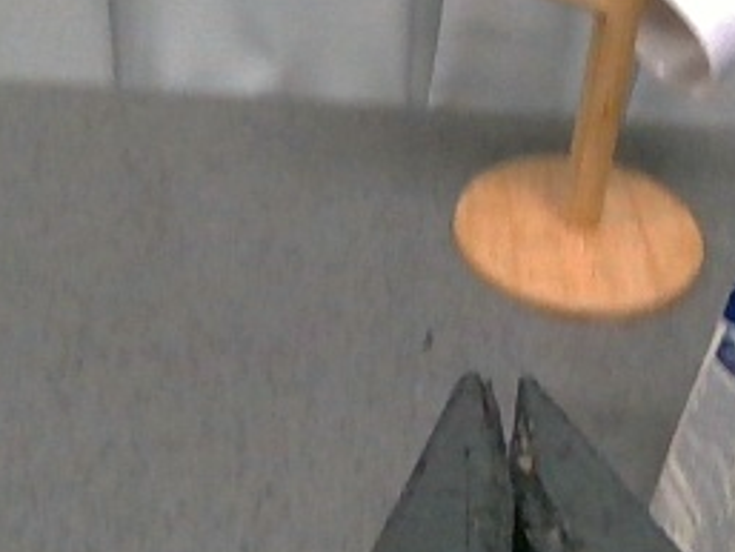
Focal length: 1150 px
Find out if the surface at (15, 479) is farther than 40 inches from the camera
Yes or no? no
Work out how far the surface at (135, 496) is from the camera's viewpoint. The surface at (135, 496) sits 45.6 centimeters from the camera.
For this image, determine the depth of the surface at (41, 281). From the viewpoint of this photo, the surface at (41, 281) is 55.9 centimeters away.
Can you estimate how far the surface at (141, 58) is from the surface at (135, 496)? The surface at (135, 496) and the surface at (141, 58) sit about 34.5 centimeters from each other.
